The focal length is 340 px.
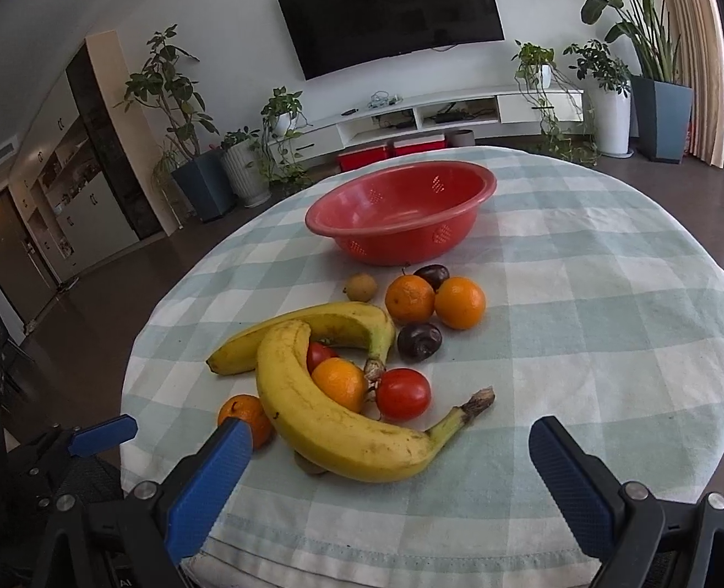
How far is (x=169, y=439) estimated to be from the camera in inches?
9.06

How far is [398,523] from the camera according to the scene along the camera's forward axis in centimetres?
14.1

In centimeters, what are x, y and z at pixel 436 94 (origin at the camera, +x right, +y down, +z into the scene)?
(44.4, -128.5, 184.6)

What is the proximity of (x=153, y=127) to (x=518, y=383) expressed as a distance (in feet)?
10.983

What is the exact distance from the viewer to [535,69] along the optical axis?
1.368 meters

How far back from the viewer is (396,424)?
0.626 ft

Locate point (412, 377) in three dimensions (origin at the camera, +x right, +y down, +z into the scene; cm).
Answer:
(2.9, 4.7, 18.7)

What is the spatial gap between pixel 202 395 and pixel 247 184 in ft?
7.358

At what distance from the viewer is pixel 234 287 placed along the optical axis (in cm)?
39.2

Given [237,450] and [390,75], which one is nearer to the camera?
[237,450]

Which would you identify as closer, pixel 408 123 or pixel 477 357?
pixel 477 357

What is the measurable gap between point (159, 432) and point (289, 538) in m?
0.169

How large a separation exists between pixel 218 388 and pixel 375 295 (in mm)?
160

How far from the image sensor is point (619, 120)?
4.414 ft

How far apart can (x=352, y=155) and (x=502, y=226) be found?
78.58 inches

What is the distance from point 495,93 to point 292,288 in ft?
6.000

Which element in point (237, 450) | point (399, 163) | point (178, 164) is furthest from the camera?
point (178, 164)

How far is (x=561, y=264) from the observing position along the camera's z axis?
257mm

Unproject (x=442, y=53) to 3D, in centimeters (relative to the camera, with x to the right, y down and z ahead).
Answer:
(47.2, -156.3, 171.8)

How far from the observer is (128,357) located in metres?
1.406

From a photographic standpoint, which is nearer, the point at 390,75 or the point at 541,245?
the point at 541,245

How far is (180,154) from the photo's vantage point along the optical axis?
2328 mm

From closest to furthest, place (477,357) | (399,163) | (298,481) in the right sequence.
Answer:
(298,481), (477,357), (399,163)
